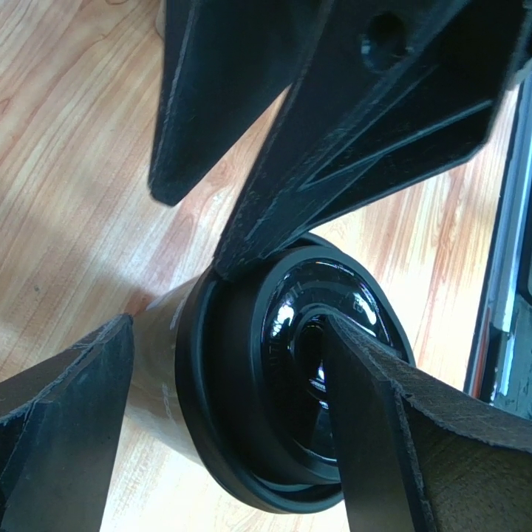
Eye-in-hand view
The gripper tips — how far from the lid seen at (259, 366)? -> About 2.4 cm straight-line.
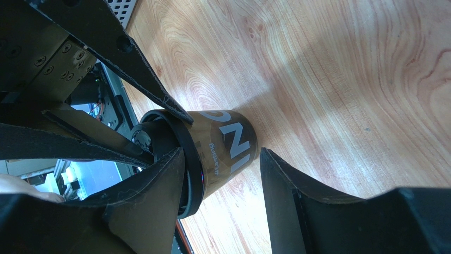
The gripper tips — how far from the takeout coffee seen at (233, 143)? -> About 4.4 cm straight-line.
